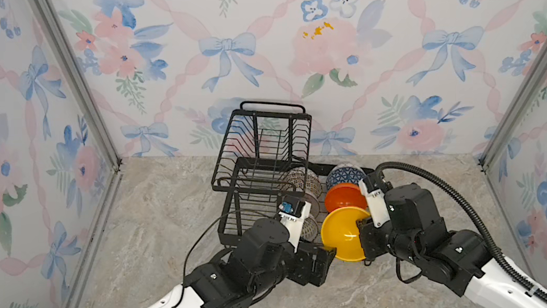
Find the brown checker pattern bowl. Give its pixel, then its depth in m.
(308, 181), 1.113 m
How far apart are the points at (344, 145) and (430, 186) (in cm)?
28.8
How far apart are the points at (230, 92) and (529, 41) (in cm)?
77.5
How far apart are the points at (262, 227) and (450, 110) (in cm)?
82.9
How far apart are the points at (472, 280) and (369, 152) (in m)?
0.791
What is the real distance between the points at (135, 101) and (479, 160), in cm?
107.5
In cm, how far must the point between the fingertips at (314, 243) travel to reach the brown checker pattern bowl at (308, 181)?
38.3
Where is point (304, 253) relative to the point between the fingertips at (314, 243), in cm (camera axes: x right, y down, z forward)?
-2.6, 0.7, -10.7
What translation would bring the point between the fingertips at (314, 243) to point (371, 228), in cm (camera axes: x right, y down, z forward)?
9.3, -3.3, -7.2
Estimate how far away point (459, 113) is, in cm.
114.0
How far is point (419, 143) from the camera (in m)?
1.225
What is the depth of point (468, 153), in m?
1.260
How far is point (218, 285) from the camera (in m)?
0.544
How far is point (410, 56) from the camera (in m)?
1.008
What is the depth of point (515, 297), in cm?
47.9
